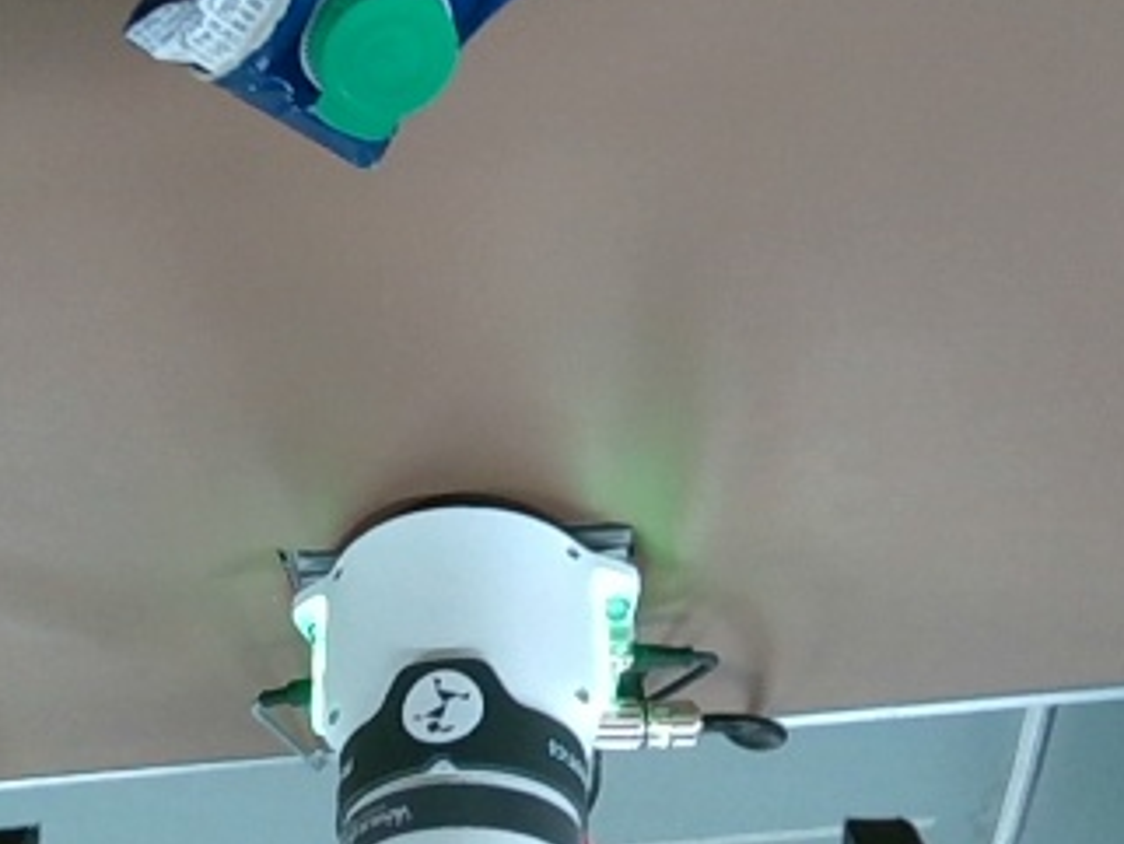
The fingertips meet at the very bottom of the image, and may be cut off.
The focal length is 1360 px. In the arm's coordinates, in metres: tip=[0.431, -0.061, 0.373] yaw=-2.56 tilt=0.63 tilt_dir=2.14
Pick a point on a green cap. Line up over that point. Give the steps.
Green cap: pixel (379, 43)
Going straight down, the gripper lands at: (475, 47)
Gap right in the picture ≈ -0.019 m
Gap up in the picture ≈ 0.009 m
Picture right, in the arm's axes = (cos(yaw), sin(yaw)) = (cos(-2.56), sin(-2.56)) = (-0.836, -0.549)
Picture up, in the arm's axes = (-sin(yaw), cos(yaw)) = (0.549, -0.836)
Move = gap right * picture right + gap up * picture up = -0.019 * (-0.836, -0.549) + 0.009 * (0.549, -0.836) = (0.021, 0.003) m
Target = tip + move = (0.431, -0.061) + (0.021, 0.003) = (0.452, -0.058) m
Length of the move = sqrt(0.021^2 + 0.003^2) = 0.021 m
Lined up before the move (within 0.02 m)? 0.021 >= 0.02, so no
